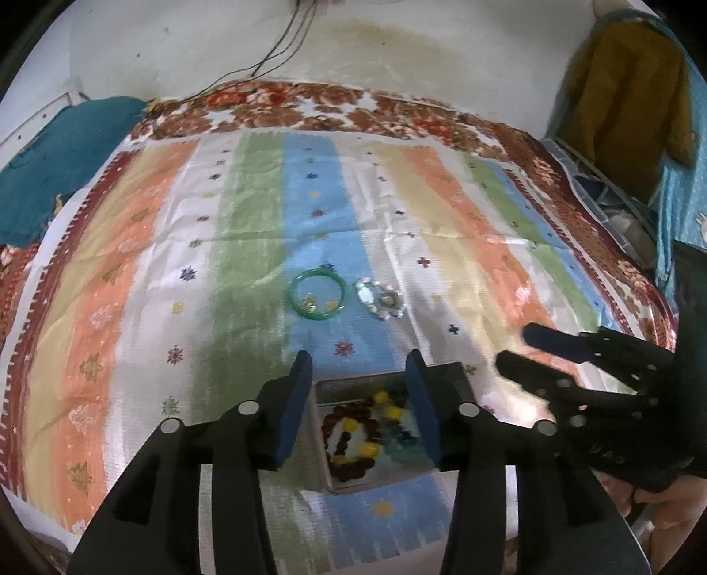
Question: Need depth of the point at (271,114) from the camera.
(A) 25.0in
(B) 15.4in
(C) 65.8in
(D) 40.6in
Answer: A

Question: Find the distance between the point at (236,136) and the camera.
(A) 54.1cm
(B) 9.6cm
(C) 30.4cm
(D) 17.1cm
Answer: A

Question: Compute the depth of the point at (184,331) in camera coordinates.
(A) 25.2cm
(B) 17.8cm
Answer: A

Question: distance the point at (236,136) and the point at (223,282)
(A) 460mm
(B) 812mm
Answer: A

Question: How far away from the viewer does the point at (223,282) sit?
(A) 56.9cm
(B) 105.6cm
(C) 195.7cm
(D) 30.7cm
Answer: D

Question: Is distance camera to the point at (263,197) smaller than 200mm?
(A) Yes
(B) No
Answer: B

